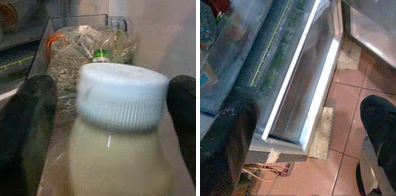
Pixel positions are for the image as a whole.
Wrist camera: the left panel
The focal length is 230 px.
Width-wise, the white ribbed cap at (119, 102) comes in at 0.034m.
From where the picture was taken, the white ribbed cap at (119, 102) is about 0.082m away.
